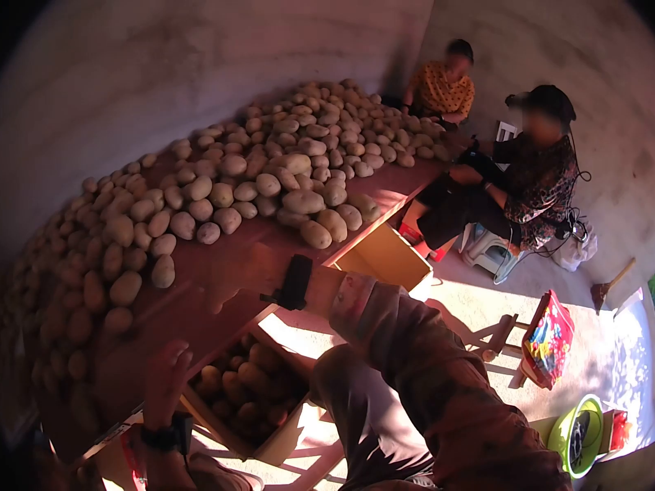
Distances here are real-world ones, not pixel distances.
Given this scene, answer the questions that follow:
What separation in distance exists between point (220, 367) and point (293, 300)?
1.620ft

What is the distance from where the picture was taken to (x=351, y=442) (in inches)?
12.54

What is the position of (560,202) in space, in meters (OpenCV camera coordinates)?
(0.878, -0.177, 0.634)

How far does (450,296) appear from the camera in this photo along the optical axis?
3.390 ft

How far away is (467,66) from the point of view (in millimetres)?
1088

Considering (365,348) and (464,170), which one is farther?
(464,170)

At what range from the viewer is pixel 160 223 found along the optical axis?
461mm

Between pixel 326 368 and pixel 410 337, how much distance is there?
18.1 cm

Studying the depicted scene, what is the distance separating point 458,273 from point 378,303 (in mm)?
1047

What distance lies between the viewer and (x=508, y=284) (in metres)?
1.130

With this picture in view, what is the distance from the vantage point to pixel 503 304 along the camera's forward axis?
3.395ft

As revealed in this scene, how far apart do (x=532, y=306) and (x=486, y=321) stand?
41.9cm

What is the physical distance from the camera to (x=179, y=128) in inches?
28.49

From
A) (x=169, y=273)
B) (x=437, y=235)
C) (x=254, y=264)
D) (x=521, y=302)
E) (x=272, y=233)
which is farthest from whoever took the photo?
(x=521, y=302)

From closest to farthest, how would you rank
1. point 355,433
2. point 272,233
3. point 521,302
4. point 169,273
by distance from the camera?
point 355,433, point 169,273, point 272,233, point 521,302

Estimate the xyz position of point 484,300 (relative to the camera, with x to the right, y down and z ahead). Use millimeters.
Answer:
(768, 267, 1041)

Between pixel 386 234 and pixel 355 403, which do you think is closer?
pixel 355 403

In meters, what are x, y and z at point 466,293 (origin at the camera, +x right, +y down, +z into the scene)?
(0.659, 0.223, 1.052)

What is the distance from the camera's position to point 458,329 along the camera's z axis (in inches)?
36.77

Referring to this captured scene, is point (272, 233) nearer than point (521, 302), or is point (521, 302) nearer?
point (272, 233)

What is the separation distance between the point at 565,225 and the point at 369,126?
94.0cm

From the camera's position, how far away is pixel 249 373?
565mm

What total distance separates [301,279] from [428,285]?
0.664 m
